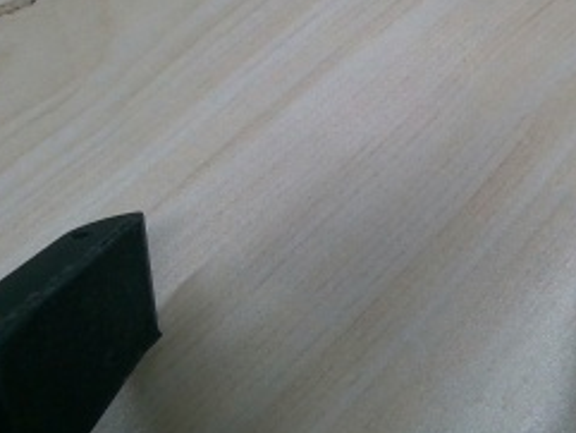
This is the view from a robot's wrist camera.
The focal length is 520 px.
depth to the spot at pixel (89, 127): 5 in.
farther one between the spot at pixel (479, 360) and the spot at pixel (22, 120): The spot at pixel (22, 120).
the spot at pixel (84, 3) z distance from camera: 5 in.
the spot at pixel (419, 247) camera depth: 4 in.
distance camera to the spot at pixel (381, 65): 5 in.
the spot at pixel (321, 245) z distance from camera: 4 in.
